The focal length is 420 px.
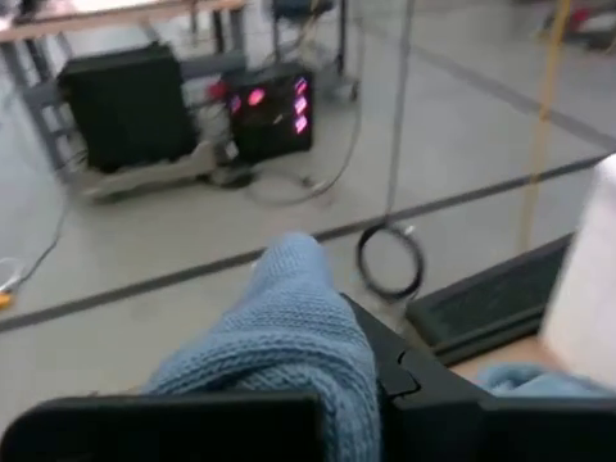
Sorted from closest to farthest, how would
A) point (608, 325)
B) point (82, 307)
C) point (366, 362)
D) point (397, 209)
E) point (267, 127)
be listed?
point (366, 362)
point (608, 325)
point (82, 307)
point (397, 209)
point (267, 127)

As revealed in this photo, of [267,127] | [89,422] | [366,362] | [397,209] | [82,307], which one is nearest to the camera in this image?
[89,422]

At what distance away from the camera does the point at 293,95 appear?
2.487m

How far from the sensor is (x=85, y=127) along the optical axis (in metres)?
2.202

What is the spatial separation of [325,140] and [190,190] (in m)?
0.971

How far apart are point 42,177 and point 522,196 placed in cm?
282.5

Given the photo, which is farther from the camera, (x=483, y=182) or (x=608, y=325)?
(x=483, y=182)

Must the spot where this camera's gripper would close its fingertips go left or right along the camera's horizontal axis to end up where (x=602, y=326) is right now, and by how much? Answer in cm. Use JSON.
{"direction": "right", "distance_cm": 25.6}

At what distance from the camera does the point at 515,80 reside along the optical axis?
341.3 cm

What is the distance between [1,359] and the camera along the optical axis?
151.7 cm

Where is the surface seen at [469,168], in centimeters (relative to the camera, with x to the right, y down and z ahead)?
(92.4, -35.8, 244.8)

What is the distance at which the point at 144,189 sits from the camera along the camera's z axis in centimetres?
241.8

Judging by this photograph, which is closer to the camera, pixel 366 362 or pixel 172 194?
pixel 366 362

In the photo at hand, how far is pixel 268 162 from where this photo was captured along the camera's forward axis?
102.83 inches

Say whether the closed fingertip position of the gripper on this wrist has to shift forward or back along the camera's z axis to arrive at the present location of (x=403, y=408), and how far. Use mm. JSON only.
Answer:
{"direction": "back", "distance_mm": 54}

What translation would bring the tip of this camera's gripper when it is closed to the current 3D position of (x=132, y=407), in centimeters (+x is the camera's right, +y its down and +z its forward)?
(-1.9, -0.5, -7.6)

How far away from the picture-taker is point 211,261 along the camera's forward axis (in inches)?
76.40

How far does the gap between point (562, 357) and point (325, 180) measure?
205.3 cm

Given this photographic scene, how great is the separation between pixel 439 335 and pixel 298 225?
129.9cm

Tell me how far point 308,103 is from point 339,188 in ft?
1.932

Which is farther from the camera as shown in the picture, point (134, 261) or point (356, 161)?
point (356, 161)

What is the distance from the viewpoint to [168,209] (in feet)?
7.436

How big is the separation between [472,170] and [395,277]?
1.001 meters

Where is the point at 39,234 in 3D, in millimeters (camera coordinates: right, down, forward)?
(-1424, 17, 2111)

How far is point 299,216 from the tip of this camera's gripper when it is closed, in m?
2.084

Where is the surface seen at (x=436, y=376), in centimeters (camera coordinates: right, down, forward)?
(2.0, 2.2, 6.4)

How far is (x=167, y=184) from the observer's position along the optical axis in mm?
2461
